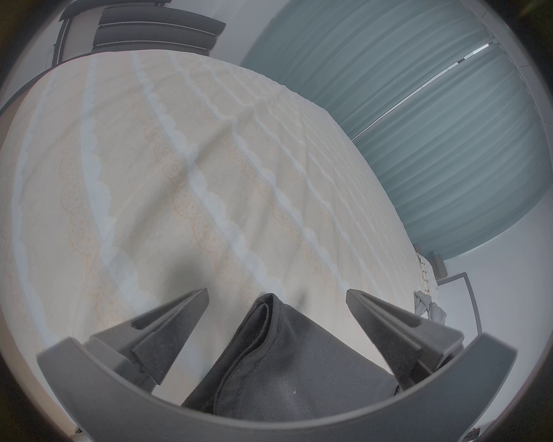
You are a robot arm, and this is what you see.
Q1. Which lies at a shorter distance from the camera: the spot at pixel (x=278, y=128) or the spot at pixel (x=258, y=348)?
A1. It's the spot at pixel (x=258, y=348).

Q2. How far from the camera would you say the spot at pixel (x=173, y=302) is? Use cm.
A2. 6.1 centimetres or so.

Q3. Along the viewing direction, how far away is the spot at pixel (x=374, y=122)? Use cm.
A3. About 100.0 centimetres from the camera.

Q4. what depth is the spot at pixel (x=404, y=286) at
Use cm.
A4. The spot at pixel (x=404, y=286) sits about 38.5 centimetres away.

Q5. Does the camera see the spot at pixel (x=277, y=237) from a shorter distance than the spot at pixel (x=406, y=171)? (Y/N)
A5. Y

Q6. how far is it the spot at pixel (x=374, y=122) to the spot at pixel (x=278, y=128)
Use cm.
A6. Straight line: 133.2 centimetres.

